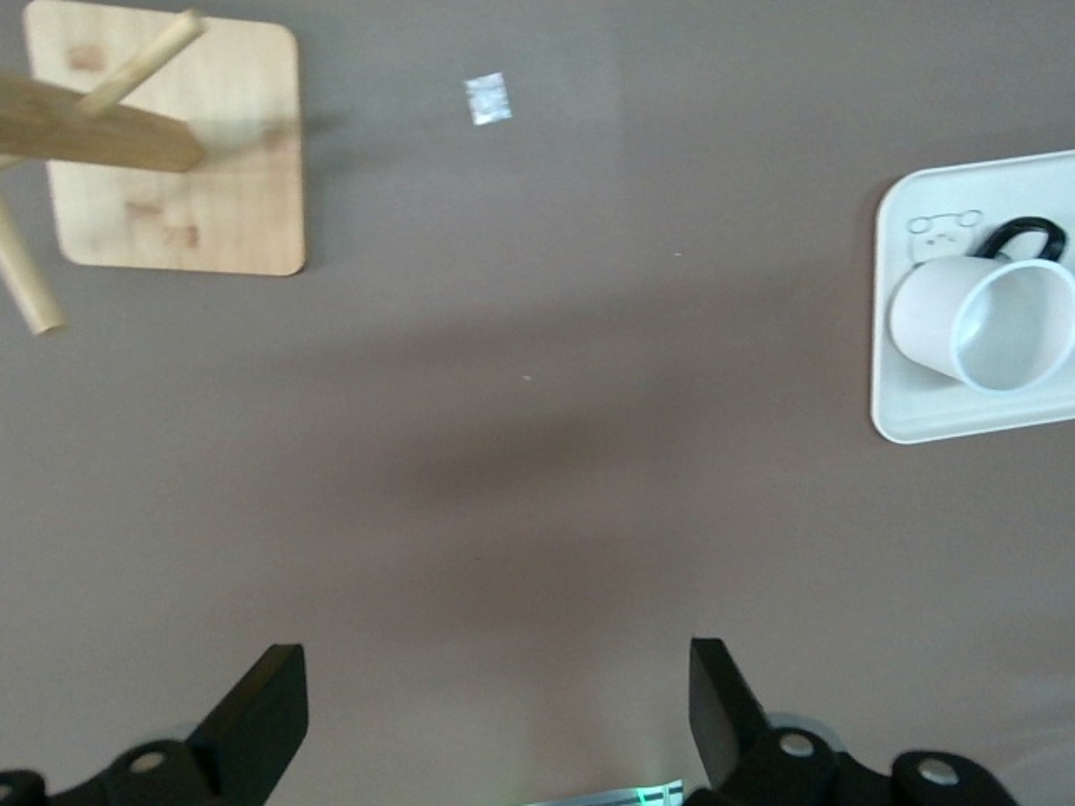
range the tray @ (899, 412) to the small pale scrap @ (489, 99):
409 mm
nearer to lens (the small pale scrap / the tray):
The small pale scrap
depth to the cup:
520 mm
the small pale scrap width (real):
29 mm
